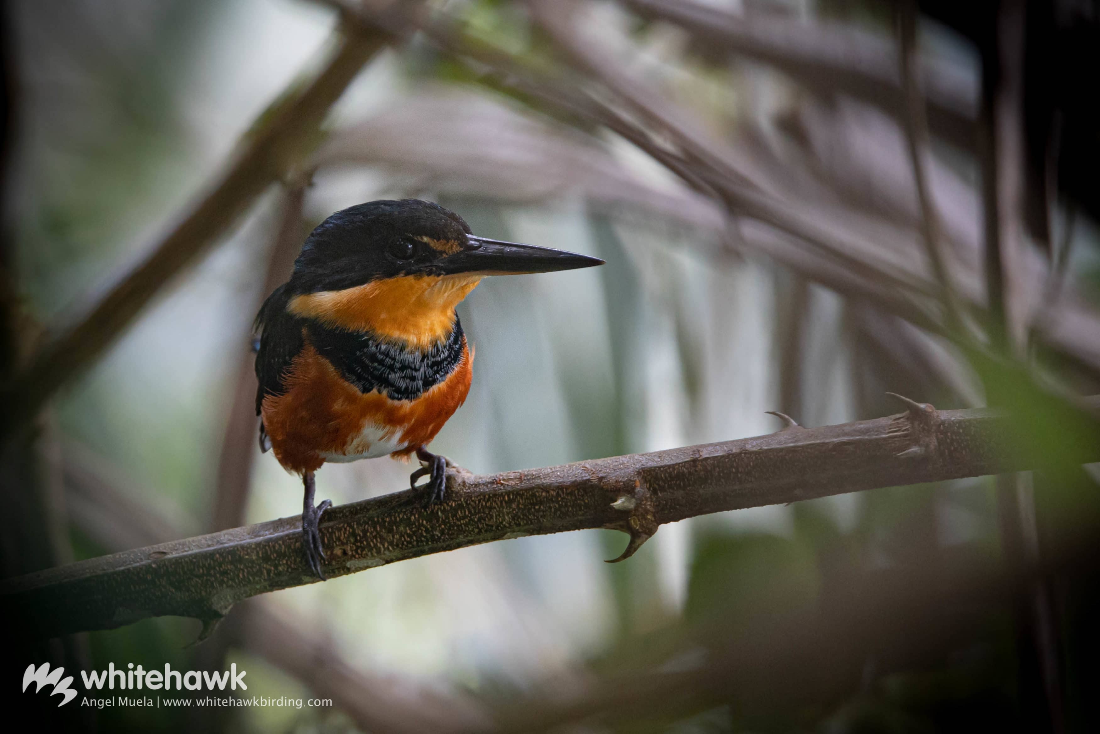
depth to the perched kingfisher at [375, 341] (mm) = 191
the perched kingfisher at [375, 341] breadth (mm) = 41
